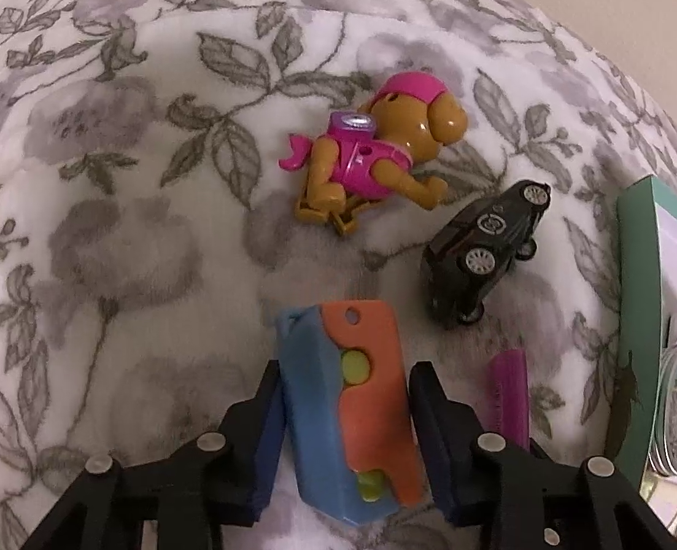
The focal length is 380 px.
(1) Depth reading at the spot at pixel (186, 175)? Don't use digits.
Solution: One hundred thirty-eight millimetres
(2) Which sits further from the lens, the spot at pixel (175, 378) or the spot at pixel (381, 70)?
Solution: The spot at pixel (381, 70)
(3) Which is further into the scene, the spot at pixel (172, 317) or the spot at pixel (638, 314)?
Solution: The spot at pixel (638, 314)
(4) I want to know how far the spot at pixel (508, 142) is from the camera. Don't use digits.
Solution: One hundred seventy-five millimetres
(5) If you stretched a string from the spot at pixel (172, 317) straight to the spot at pixel (638, 314), how long would it be? Don't use digits.
Solution: Two hundred eleven millimetres
(6) Give the depth of the spot at pixel (293, 360) relative to the camera. Don't use digits.
Solution: One hundred six millimetres
(7) need distance the spot at pixel (381, 70) to the spot at pixel (508, 142)
Don't use digits.
Solution: Seventy-six millimetres
